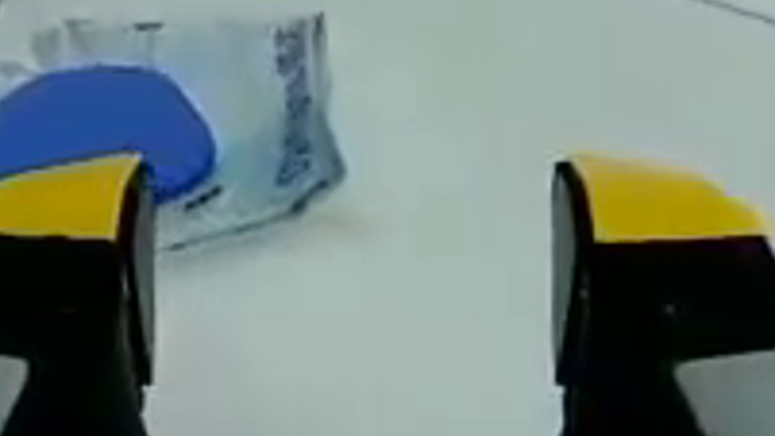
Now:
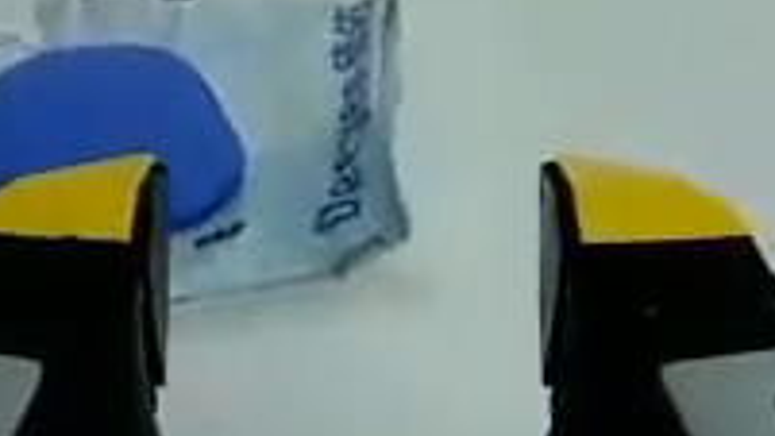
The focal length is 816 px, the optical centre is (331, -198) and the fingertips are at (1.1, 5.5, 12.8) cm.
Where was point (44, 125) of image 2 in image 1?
[49, 132]
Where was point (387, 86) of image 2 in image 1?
[321, 81]
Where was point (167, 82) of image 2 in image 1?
[147, 92]
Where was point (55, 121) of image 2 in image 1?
[59, 128]
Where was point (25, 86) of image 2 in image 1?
[30, 102]
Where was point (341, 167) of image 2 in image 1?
[291, 142]
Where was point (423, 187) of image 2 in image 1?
[354, 155]
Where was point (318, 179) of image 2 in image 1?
[273, 155]
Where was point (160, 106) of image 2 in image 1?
[143, 111]
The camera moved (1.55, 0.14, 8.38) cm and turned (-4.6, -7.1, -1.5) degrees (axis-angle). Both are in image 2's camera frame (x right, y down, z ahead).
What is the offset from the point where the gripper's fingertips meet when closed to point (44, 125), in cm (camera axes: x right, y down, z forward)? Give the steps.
Match in image 1: (49, 132)
Lens distortion: large, but it has little effect on this depth
Without the rotation = (49, 132) rotated by (4.6, 7.1, 1.5) degrees = (157, 43)
Shift in x = 157 − 44 = 113 px
Pixels from centre = 157 − 331 = -174 px
Depth = (focal length × move right − pixels from centre × move ahead) / shift = (816 × 1.55 − (-174) × 8.38) / 113 = (1264.8 − (-1458.12)) / 113 = 2722.92 / 113 = 24.1 cm
Right of the camera ≈ -9.5 cm
Down from the camera ≈ 10.6 cm
From the fingertips = (right, down, depth) − fingertips = (-9.5, 10.6, 24.1) − (1.1, 5.5, 12.8) = (-10.6, 5.1, 11.3) cm
Is that point where the fingertips would close? no
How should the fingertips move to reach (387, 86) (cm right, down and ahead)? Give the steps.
Match in image 1: (321, 81)
Lens distortion: small
Without the rotation = (321, 81) rotated by (4.6, 7.1, 1.5) degrees = (415, 12)
Shift in y = 12 − 86 = -74 px
Pixels from centre = 12 − (-198) = 210 px
Depth = (focal length × move down − pixels from centre × move ahead) / shift = (816 × 0.14 − 210 × 8.38) / (-74) = (114.24 − 1759.8) / (-74) = -1645.56 / (-74) = 22.2 cm
Right of the camera ≈ 1.6 cm
Down from the camera ≈ 8.2 cm
From the fingertips = (right, down, depth) − fingertips = (1.6, 8.2, 22.2) − (1.1, 5.5, 12.8) = (0.5, 2.7, 9.4) cm
Is that point where the fingertips would close? no
